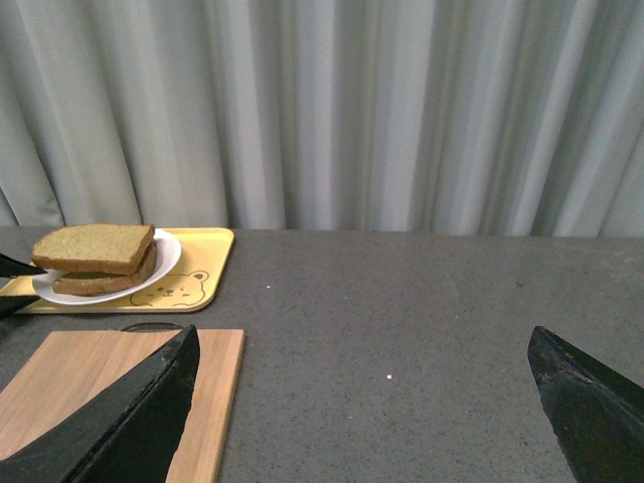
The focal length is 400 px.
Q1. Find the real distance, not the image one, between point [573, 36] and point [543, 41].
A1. Approximately 4 centimetres.

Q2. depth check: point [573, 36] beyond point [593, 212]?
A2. no

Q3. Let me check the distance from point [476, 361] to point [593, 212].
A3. It's about 43 centimetres.

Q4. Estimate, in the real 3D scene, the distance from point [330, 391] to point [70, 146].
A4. Estimated: 57 centimetres.

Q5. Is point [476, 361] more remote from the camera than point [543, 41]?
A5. no

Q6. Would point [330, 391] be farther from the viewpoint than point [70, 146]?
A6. no

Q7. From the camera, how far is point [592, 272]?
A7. That's 62 centimetres.

